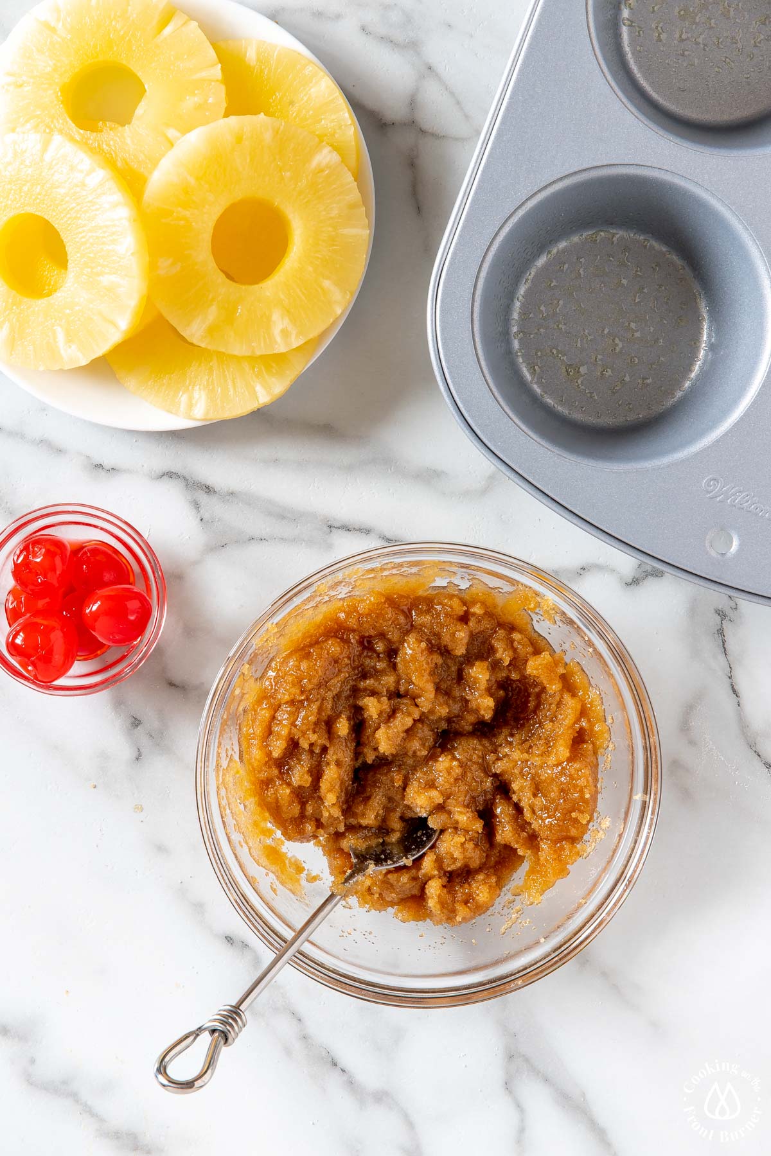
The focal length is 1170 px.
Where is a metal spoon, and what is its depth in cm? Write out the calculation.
Location: (236, 1011)
Opposite edges: (162, 1086), (423, 819)
Apparent size = √((423 − 162)² + (1086 − 819)²) = 373 px
True size ≈ 12.3 cm
Distance from the camera = focal length × true size ÷ apparent size = 1170 × 12.3 ÷ 373 = 38.6 cm
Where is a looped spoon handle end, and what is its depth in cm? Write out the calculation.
Location: (218, 1040)
Opposite edges: (162, 1086), (241, 1011)
Apparent size = √((241 − 162)² + (1086 − 1011)²) = 109 px
True size ≈ 3.4 cm
Distance from the camera = focal length × true size ÷ apparent size = 1170 × 3.4 ÷ 109 = 36.5 cm
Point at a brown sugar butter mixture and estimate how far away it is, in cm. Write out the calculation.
Location: (428, 744)
Opposite edges: (261, 677), (594, 809)
Apparent size = √((594 − 261)² + (809 − 677)²) = 358 px
True size ≈ 12.4 cm
Distance from the camera = focal length × true size ÷ apparent size = 1170 × 12.4 ÷ 358 = 40.5 cm
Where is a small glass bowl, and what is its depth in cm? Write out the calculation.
Location: (500, 928)
Opposite edges: (327, 984), (577, 595)
Apparent size = √((577 − 327)² + (984 − 595)²) = 462 px
True size ≈ 16.5 cm
Distance from the camera = focal length × true size ÷ apparent size = 1170 × 16.5 ÷ 462 = 41.8 cm
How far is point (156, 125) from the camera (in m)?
0.400
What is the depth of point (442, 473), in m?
0.449
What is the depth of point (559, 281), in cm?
42.7
